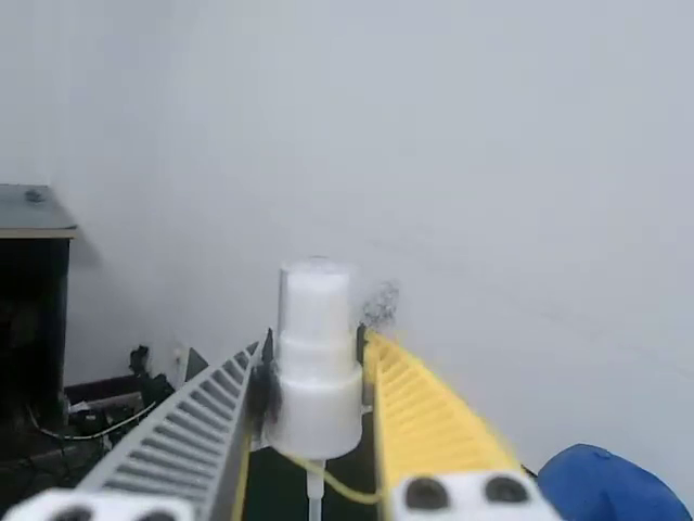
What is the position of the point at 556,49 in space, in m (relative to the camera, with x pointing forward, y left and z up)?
(0.442, -0.198, 0.182)

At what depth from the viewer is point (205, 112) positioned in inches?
33.02

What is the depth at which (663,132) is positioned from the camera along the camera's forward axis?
38.9 cm

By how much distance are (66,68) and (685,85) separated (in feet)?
4.28

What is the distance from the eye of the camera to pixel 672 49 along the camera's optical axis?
0.38 m

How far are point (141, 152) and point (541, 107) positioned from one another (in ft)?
2.63

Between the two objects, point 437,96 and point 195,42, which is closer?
point 437,96

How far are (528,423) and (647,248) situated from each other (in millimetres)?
199

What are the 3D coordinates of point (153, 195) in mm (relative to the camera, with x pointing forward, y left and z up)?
(986, 362, 116)

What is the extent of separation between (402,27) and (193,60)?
44.0 cm

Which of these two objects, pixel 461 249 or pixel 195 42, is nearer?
pixel 461 249

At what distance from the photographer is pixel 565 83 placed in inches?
17.26

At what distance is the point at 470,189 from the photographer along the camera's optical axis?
20.07 inches

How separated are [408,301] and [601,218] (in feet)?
0.73

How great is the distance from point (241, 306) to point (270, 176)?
22.6 centimetres

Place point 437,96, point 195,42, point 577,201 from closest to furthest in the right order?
1. point 577,201
2. point 437,96
3. point 195,42

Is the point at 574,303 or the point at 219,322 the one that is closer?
the point at 574,303

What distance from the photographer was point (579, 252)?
0.44 metres

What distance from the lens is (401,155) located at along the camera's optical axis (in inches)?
22.36

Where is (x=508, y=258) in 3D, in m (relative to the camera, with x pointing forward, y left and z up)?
(0.485, -0.170, -0.005)

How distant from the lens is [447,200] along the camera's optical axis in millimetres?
529

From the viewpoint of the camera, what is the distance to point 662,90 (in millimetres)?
388

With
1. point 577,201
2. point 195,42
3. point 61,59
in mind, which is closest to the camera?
point 577,201
